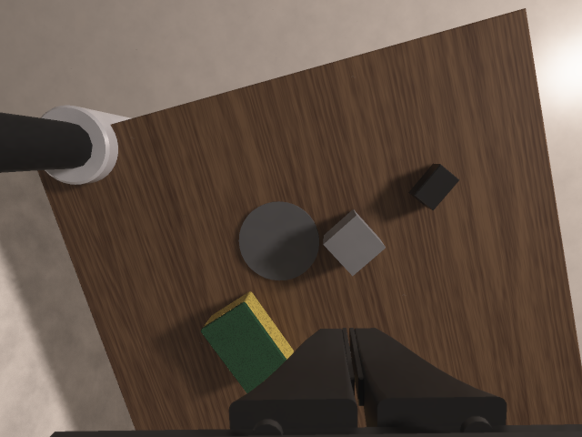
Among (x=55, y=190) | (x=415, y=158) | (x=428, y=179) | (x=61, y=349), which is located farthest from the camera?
(x=61, y=349)

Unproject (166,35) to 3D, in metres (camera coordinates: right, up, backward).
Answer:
(-0.360, 0.538, -1.079)

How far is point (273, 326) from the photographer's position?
0.45m

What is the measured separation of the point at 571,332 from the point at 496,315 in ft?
0.32

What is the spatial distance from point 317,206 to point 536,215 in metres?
0.26

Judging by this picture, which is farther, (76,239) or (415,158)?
(76,239)

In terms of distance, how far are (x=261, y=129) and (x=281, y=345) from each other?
0.26 meters

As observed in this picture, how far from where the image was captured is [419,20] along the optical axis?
99.9 cm

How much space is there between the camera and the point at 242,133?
428 mm

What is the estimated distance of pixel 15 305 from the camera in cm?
56.8

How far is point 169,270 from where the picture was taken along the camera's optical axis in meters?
0.47

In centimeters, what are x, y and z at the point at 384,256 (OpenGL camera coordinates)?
(11.7, -4.7, -43.5)

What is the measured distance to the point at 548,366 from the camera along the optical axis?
0.44 metres

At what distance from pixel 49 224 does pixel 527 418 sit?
812 mm

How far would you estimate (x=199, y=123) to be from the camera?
431 millimetres

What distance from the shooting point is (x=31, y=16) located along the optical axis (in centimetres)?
111.1
